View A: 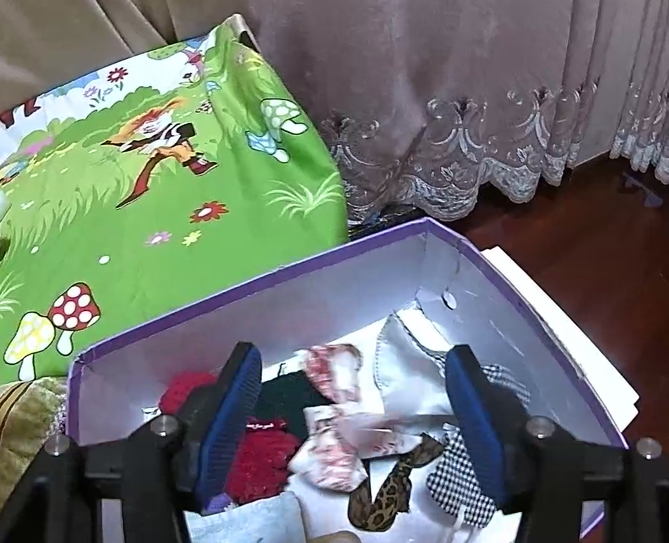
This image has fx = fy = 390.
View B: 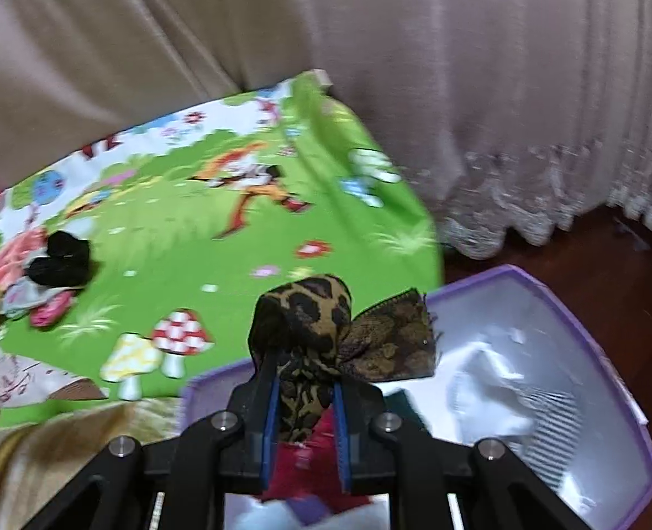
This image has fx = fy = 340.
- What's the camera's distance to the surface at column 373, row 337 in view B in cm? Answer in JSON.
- {"result_cm": 10.2}
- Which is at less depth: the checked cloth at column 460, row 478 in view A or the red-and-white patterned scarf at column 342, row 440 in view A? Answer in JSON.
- {"result": "checked cloth"}
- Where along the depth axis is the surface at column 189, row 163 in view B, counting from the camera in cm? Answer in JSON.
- {"result_cm": 55.7}
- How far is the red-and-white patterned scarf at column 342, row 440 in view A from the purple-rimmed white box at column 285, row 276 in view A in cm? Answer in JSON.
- {"result_cm": 12.1}
